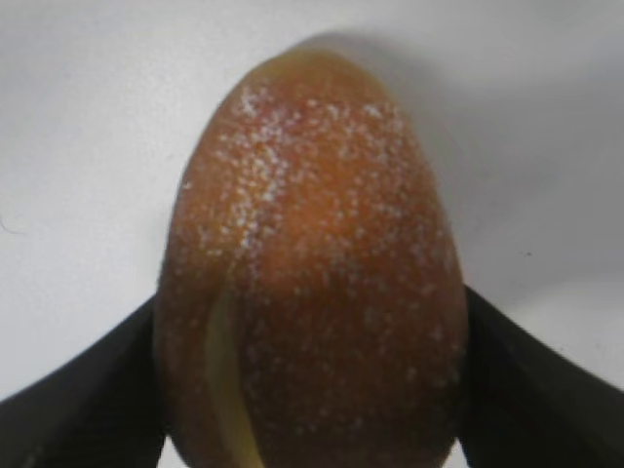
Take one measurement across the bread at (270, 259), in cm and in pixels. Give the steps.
Real size ≈ 5.6 cm
Edges: (164, 259), (457, 259)
Size in pixels = 457 − 164 = 293 px
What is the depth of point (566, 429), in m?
0.064
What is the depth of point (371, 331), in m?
0.080
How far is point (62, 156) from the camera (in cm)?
13.3
